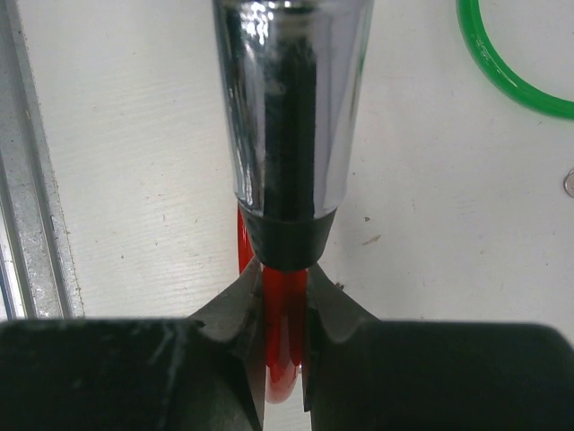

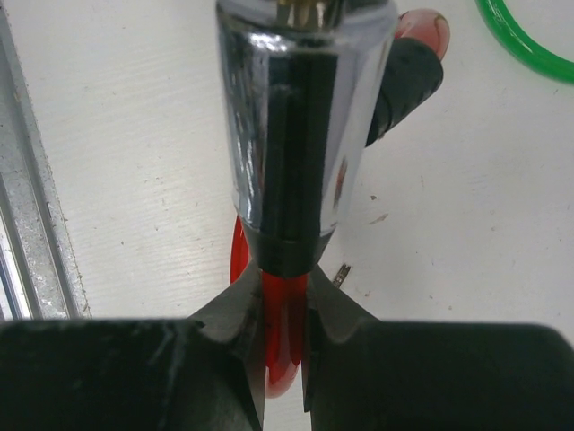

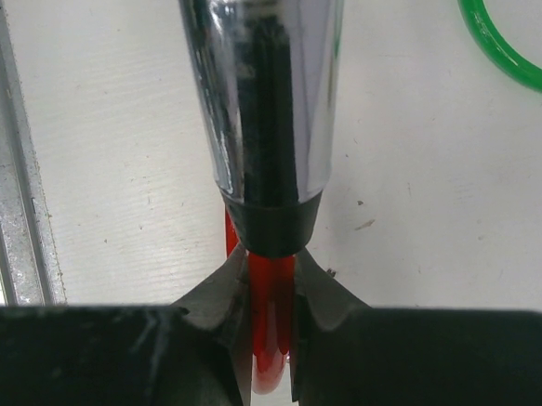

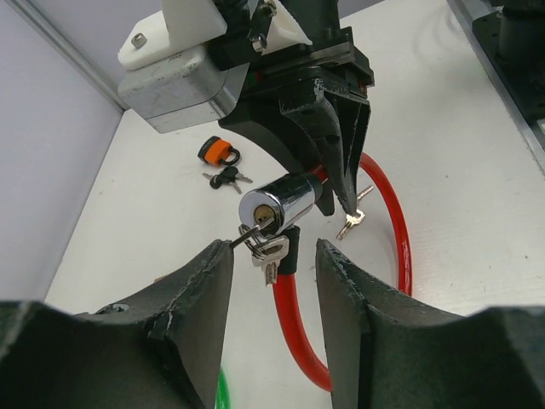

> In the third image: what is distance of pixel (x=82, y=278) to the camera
27.4 centimeters or so.
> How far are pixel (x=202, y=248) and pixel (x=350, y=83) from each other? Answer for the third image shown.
Roughly 16.1 centimeters.
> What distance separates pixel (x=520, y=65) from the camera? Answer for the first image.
The depth is 25.4 centimeters.
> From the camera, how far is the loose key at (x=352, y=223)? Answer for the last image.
37.5 centimeters or so.
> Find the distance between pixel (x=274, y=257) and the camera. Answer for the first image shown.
9.0 centimeters or so.
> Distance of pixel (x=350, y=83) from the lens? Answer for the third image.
It's about 25.7 centimeters away.
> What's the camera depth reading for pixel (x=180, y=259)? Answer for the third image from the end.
Estimated at 26.3 centimeters.
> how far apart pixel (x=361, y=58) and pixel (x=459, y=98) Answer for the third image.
roughly 7.6 centimeters
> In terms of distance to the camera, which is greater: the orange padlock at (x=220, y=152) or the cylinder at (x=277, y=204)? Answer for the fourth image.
The orange padlock is further.
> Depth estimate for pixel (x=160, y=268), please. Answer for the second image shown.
I'd say 26.4 centimeters.
